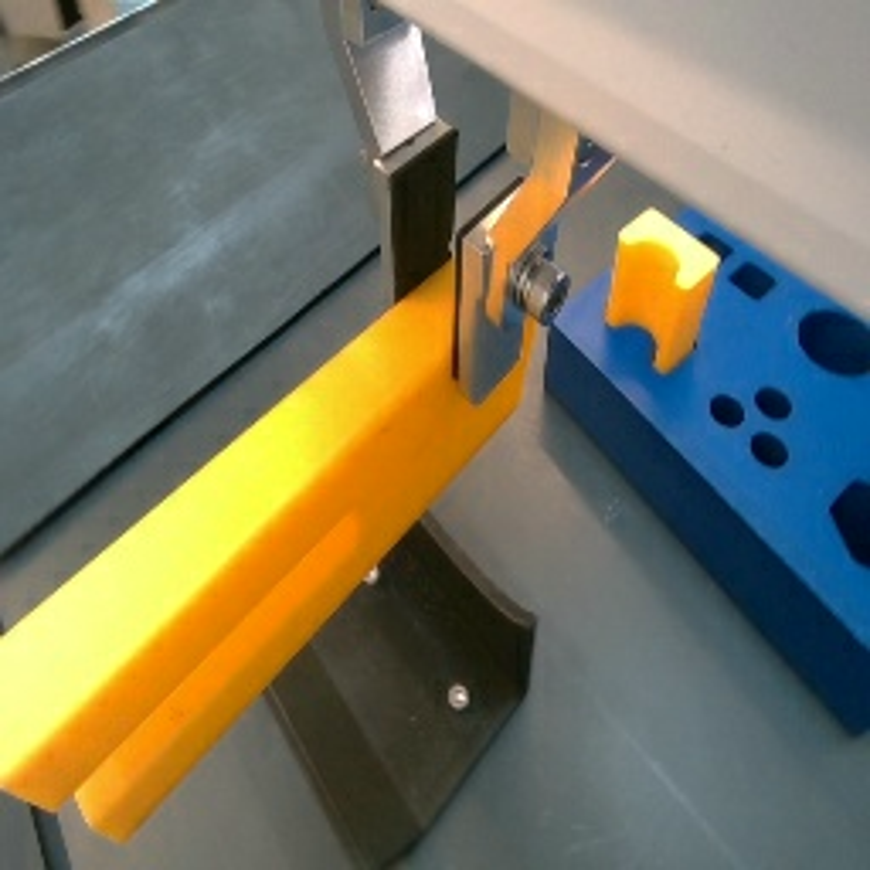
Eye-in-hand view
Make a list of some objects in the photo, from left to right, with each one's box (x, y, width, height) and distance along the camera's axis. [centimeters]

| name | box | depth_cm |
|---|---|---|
| black plastic bracket | [268, 517, 266, 350] | 28.8 |
| blue block with holes | [544, 211, 326, 520] | 29.7 |

